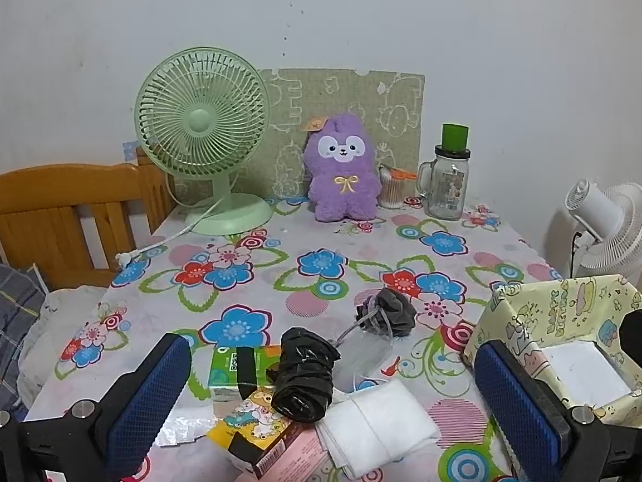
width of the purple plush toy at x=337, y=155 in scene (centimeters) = 12.6
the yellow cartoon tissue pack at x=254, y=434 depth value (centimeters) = 22.4
